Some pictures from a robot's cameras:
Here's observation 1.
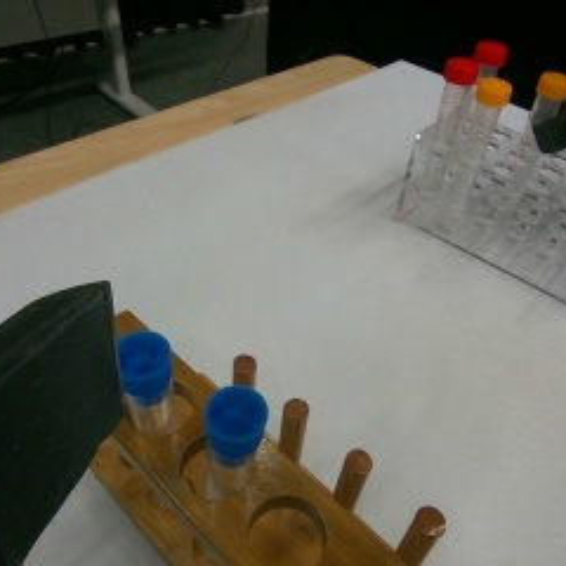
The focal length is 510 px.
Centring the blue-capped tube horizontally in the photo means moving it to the right.
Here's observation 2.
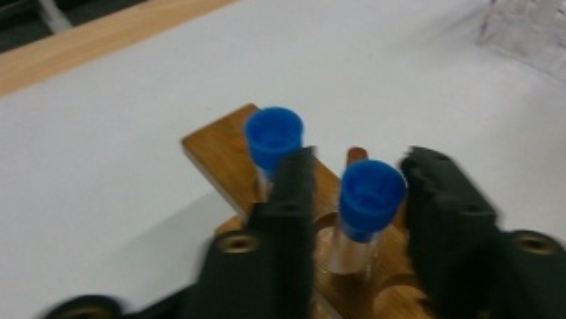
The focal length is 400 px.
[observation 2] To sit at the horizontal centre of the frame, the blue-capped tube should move left.
